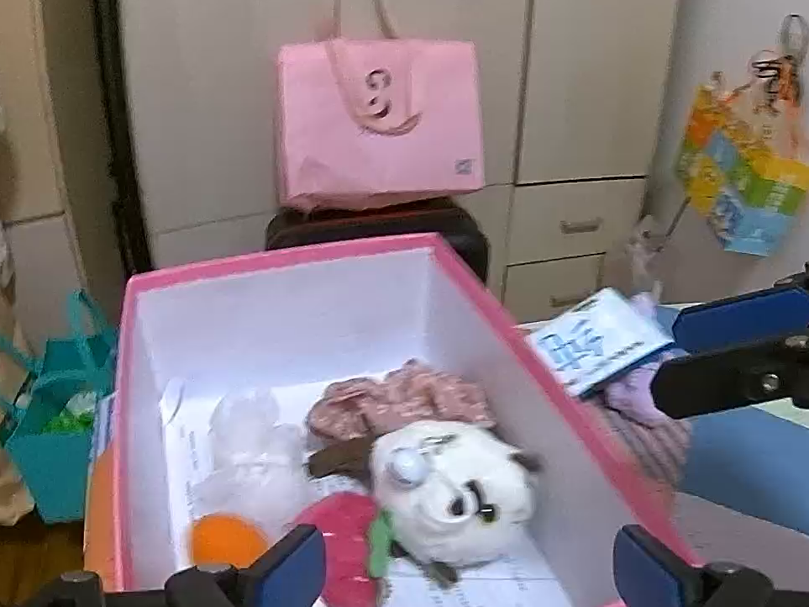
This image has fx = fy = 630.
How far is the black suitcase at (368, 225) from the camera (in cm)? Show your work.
Physical size ≈ 35.6 cm
Endpoints: (279, 211), (488, 244)
Size in pixels = √((488 − 279)² + (244 − 211)²) = 212 px
Depth = focal length × physical size / size in pixels = 630 × 35.6 / 212 = 105.8 cm
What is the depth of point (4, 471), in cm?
84.5
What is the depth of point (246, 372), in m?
0.416
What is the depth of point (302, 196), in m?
0.895
